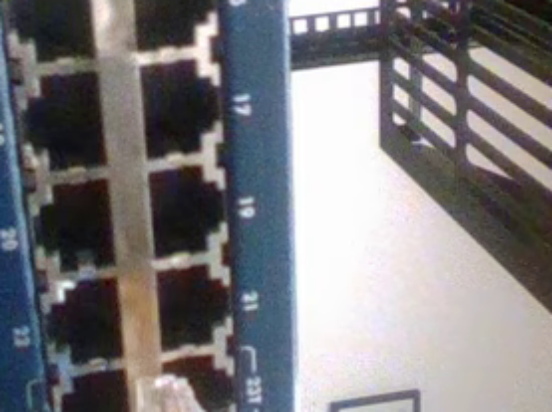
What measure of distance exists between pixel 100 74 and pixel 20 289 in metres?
0.03

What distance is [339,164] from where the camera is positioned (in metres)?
3.53

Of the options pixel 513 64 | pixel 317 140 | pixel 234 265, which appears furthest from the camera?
pixel 317 140

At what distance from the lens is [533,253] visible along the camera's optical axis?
1.472ft

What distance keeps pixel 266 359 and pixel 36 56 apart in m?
0.05

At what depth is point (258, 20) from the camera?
0.482 feet

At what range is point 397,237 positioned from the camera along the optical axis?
3.68 metres

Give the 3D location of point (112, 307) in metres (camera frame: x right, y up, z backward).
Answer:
(-0.021, -0.013, -0.157)

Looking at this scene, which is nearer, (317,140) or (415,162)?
(415,162)

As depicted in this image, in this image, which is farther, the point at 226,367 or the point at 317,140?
the point at 317,140

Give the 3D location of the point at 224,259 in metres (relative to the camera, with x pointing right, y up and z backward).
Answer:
(-0.007, -0.007, -0.158)

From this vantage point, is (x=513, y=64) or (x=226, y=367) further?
(x=513, y=64)

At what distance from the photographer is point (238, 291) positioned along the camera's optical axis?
0.16 metres

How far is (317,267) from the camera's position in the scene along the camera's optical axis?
3.64 m

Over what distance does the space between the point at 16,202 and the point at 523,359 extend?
13.130ft

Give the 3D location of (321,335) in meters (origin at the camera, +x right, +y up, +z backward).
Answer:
(0.142, -0.400, -3.745)

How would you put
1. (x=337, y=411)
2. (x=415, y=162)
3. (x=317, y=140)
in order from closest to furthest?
1. (x=415, y=162)
2. (x=317, y=140)
3. (x=337, y=411)

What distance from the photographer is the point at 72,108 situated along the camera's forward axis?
0.14m

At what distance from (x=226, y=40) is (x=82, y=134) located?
21mm

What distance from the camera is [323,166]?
3.52 m

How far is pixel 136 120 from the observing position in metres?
0.15

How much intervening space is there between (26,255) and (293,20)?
79.6 centimetres

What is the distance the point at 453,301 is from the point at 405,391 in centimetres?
34.3
